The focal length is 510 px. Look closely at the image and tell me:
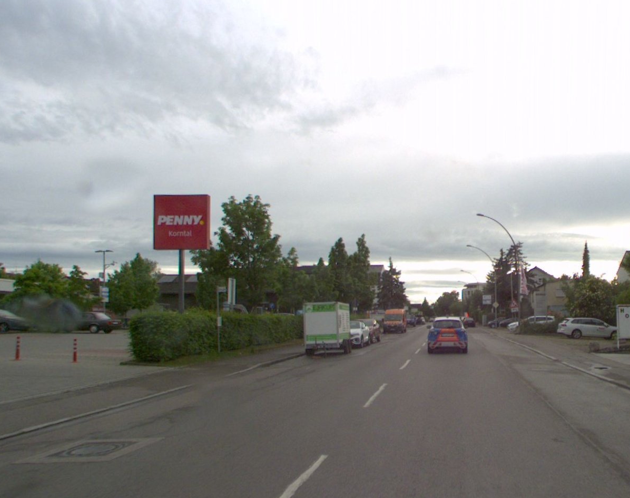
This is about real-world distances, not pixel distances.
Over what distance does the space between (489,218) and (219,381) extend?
106ft

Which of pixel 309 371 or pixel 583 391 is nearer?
pixel 583 391

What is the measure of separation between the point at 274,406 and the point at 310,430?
262 centimetres

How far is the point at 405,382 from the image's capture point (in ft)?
37.8

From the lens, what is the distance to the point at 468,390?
993 centimetres

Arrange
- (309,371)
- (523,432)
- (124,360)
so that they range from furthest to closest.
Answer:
(124,360)
(309,371)
(523,432)

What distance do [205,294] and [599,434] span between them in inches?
2480

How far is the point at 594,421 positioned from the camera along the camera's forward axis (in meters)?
6.38

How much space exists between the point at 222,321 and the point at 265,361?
13.7ft

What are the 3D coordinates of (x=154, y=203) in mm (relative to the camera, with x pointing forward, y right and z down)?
(21323, -5552, -1524)

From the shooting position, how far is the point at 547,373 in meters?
12.6

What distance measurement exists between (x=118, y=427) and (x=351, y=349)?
16319 mm

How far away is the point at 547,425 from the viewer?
637 cm

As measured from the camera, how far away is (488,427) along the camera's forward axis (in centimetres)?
637

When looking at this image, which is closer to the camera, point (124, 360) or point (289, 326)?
point (124, 360)

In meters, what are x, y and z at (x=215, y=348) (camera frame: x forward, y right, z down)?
(22.30, -3.84, 4.09)

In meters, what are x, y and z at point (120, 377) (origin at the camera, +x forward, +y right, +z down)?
(15.05, -4.95, 3.45)

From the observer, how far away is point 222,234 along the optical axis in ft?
89.0

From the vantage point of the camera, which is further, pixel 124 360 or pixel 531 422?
pixel 124 360

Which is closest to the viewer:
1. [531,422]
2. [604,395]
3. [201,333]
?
[531,422]

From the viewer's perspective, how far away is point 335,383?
12061mm

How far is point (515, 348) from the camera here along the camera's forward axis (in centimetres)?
2318

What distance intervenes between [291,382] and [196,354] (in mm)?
8443
